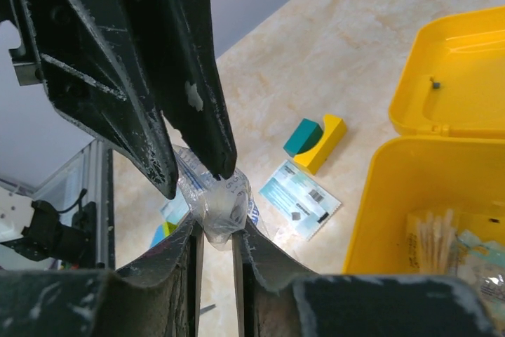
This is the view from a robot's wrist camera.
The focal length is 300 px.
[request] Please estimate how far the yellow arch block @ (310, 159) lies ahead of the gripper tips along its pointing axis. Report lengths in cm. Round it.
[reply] roughly 17 cm
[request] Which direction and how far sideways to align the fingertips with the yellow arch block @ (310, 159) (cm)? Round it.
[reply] right: 11 cm
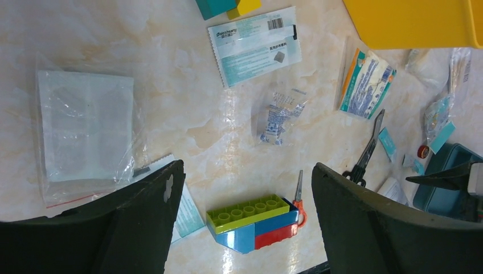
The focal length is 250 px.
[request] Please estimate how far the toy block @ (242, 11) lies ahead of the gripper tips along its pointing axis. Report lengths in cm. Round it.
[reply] roughly 15 cm
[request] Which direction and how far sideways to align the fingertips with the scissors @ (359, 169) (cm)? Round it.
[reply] right: 18 cm
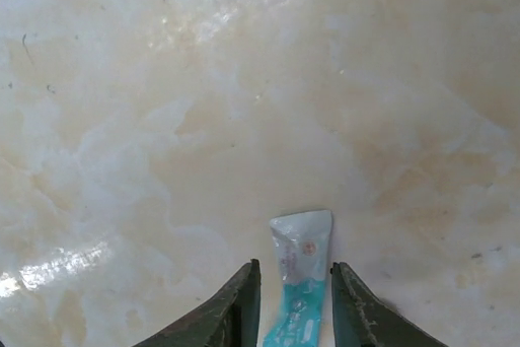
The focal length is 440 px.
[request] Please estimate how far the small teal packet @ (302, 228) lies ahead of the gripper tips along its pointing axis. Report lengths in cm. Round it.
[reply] roughly 2 cm
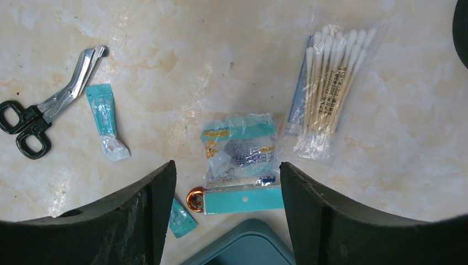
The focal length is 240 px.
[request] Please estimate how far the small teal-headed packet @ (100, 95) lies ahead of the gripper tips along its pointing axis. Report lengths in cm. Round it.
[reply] roughly 9 cm
